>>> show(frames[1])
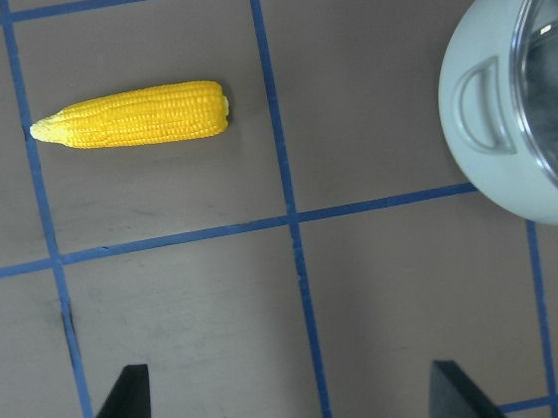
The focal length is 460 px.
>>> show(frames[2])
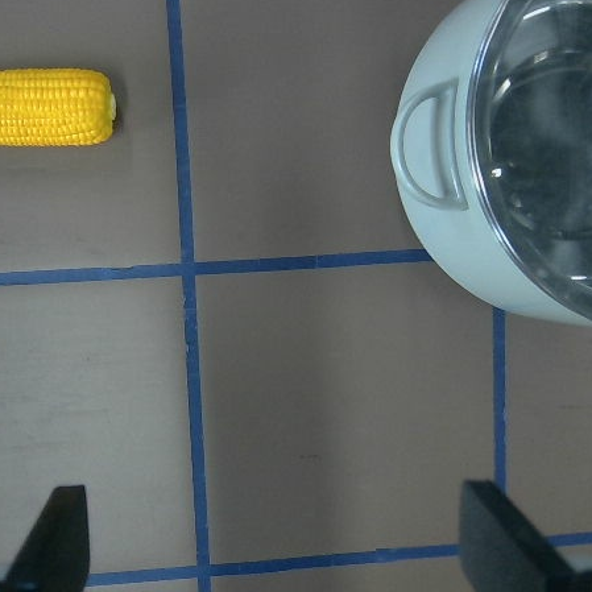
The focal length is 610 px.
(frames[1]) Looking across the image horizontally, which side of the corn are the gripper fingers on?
right

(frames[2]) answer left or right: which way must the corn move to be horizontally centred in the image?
right

